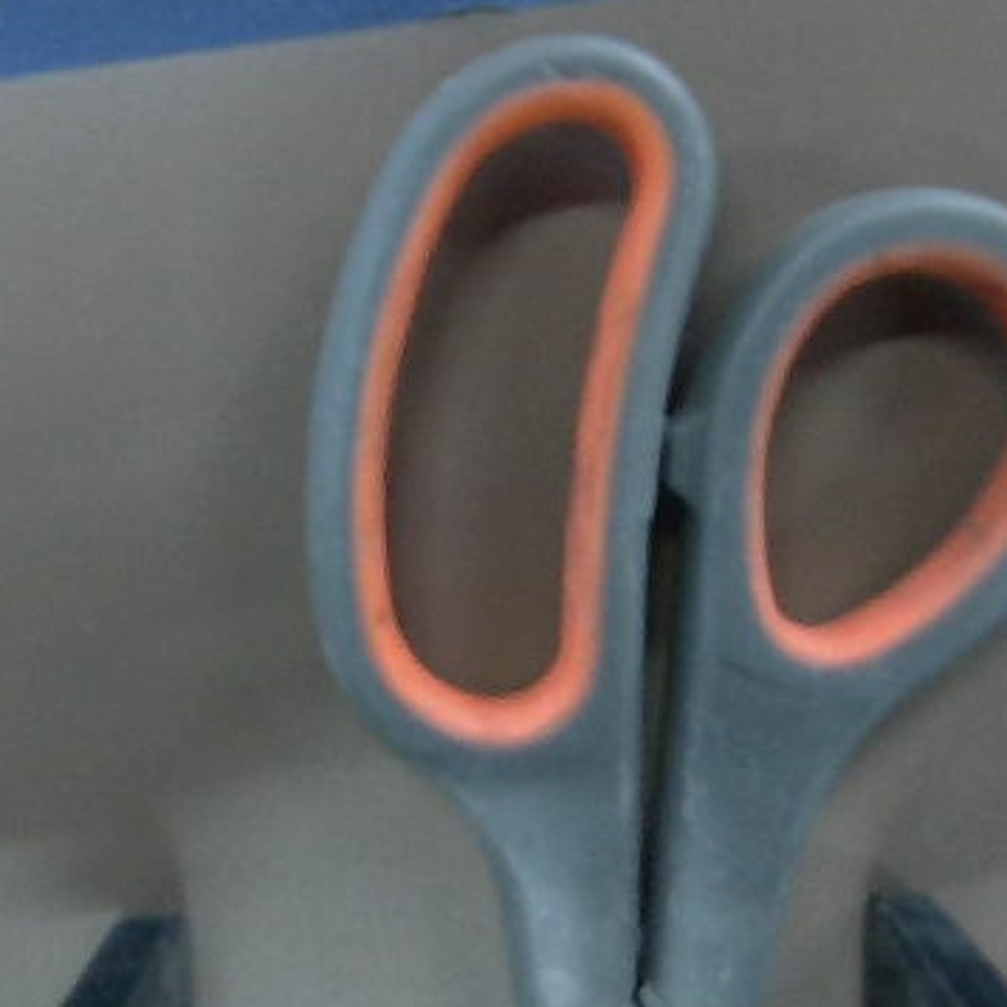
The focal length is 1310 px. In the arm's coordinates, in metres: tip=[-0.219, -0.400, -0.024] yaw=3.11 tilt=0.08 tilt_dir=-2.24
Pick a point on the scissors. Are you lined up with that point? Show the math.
Scissors: at (698, 593)
Spot straight below the gripper: (517, 952)
Offset right in the picture ≈ 0.016 m
Offset up in the picture ≈ 0.048 m
Picture right, in the arm's axes = (cos(yaw), sin(yaw)) = (cos(3.11), sin(3.11)) = (-1.000, 0.032)
Picture up, in the arm's axes = (-sin(yaw), cos(yaw)) = (-0.032, -1.000)
Move = offset right × picture right + offset up × picture up = 0.016 × (-1.000, 0.032) + 0.048 × (-0.032, -1.000) = (-0.018, -0.047) m
New position = tip + move = (-0.219, -0.400) + (-0.018, -0.047) = (-0.237, -0.447) m
Length of the move = √((-0.018)² + (-0.047)²) = 0.050 m
Lined up (within 0.02 m)? 0.050 ≥ 0.02, so no
